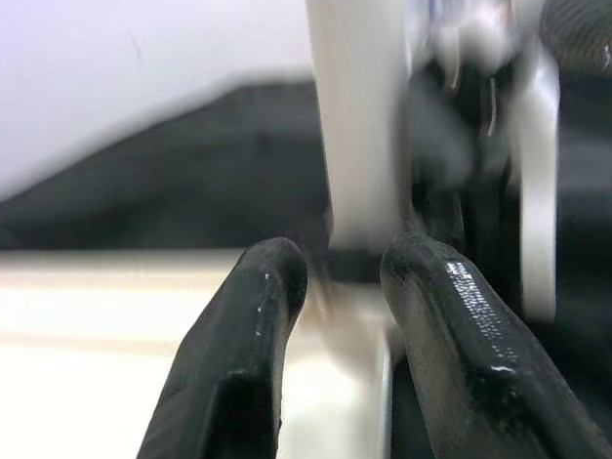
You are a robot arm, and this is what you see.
which nearer the spot at column 356, row 396 or the spot at column 260, row 271: spot at column 260, row 271
which nearer the leg seen at column 358, row 122 or the spot at column 452, row 406: spot at column 452, row 406
which nearer the spot at column 499, row 312 or the spot at column 363, row 402: spot at column 499, row 312
